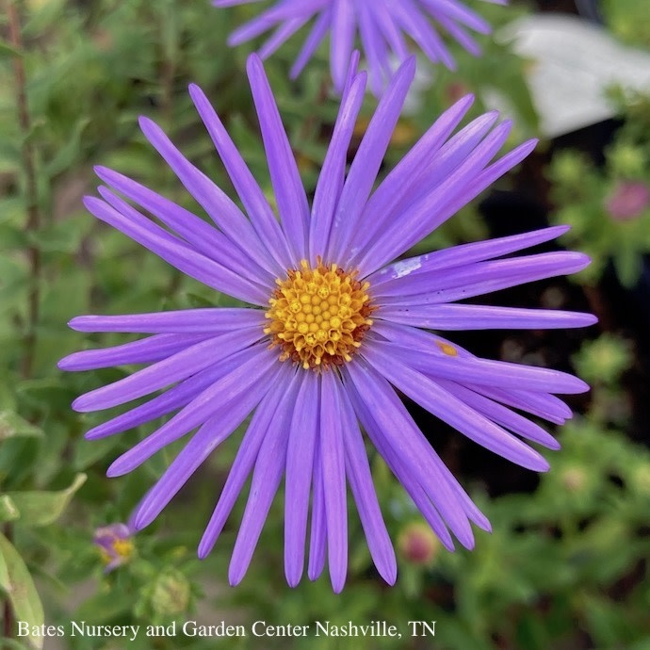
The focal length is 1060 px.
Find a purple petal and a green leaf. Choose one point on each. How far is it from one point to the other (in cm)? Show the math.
Purple petal: pixel (333, 479), depth ≈ 7.8 cm
Green leaf: pixel (44, 503), depth ≈ 8.7 cm
Gap in the image plane ≈ 2.4 cm
Depth gap = 8.7 - 7.8 = 0.9 cm
Total distance = sqrt(gap in the image plane^2 + depth gap^2) = sqrt(2.4^2 + 0.9^2) = 2.6 cm
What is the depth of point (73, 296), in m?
0.114
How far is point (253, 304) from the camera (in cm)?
8.7
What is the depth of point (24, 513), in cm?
8.8
